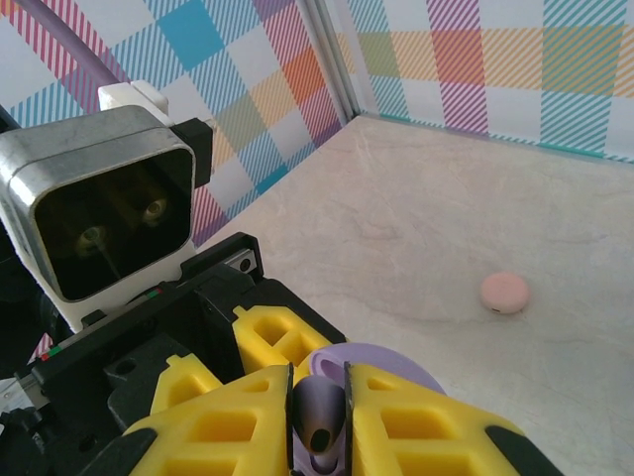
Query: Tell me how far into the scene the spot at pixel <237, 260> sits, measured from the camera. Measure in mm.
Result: 166
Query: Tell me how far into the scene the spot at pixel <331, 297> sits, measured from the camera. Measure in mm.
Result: 535
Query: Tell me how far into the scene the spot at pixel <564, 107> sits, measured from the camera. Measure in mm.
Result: 543
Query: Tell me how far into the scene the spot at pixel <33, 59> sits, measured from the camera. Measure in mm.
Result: 535
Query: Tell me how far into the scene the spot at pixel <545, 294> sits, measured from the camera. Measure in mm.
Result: 427
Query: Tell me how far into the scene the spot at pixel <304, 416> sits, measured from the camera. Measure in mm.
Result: 82
